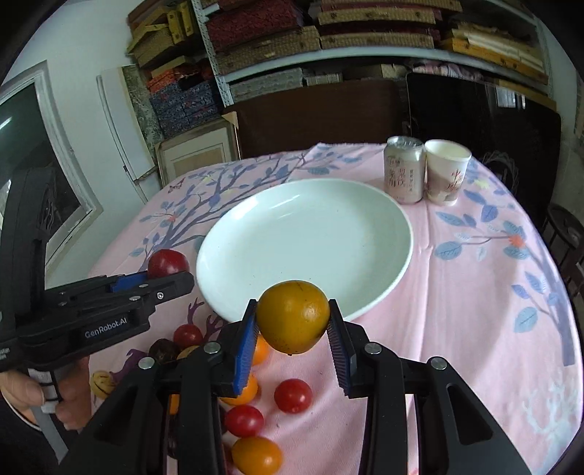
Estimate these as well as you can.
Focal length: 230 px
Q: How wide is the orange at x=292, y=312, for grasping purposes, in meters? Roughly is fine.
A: 0.04 meters.
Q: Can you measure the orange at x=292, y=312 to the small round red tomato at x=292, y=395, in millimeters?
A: 88 millimeters.
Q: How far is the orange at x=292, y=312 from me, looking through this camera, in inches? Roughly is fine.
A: 4 inches.
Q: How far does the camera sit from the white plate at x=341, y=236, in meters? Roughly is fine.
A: 0.28 meters.
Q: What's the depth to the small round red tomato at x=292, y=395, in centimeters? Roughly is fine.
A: 14 centimeters.
